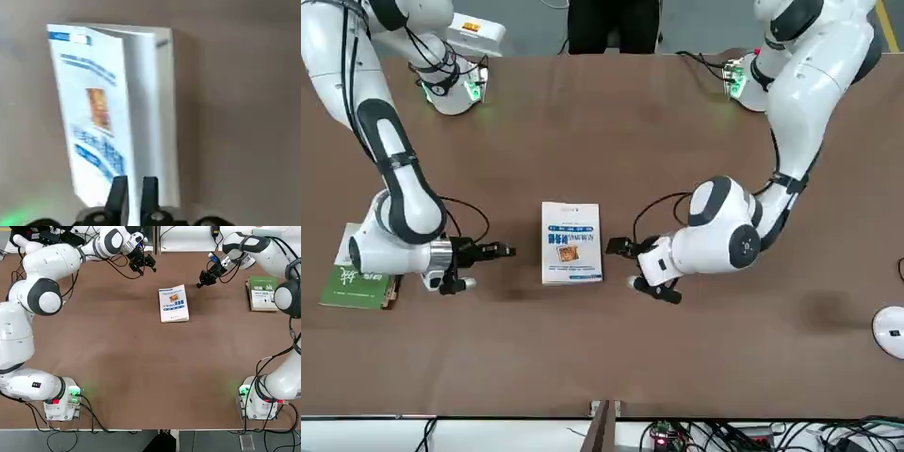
Operator: How should the TCP move, along its own three axes, to reach the book at [109, 106] in mm? Roughly is fine. Answer in a sentence.
Robot: Your fingertips get to the book at [109, 106] if you move the hand 33 millimetres to the left, 18 millimetres up and 132 millimetres forward.
